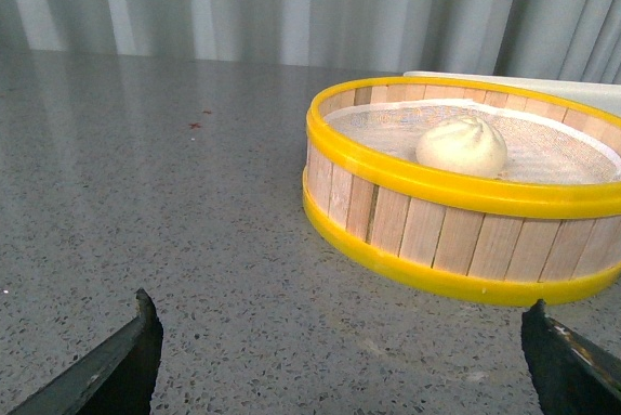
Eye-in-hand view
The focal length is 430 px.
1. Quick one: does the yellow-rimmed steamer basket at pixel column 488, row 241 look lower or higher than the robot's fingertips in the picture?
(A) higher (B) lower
A
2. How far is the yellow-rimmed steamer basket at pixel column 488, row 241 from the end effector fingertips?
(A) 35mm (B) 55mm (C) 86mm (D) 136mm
D
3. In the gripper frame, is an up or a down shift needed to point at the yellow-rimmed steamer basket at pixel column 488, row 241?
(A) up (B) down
B
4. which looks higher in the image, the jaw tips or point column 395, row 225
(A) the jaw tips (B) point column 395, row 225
B
